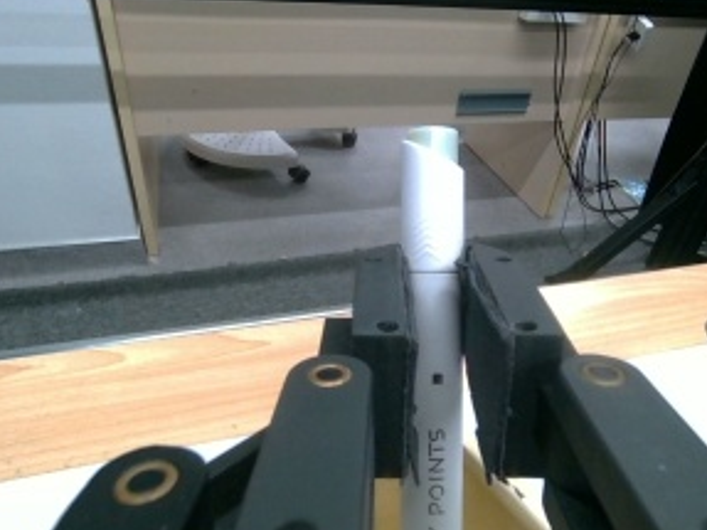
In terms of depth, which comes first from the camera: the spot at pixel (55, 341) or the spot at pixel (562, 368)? The spot at pixel (562, 368)
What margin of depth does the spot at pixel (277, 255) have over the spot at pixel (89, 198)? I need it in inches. 7.5 inches
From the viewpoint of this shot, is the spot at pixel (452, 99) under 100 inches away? Yes
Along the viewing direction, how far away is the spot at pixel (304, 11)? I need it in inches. 44.4 inches
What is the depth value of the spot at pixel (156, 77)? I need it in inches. 44.9 inches
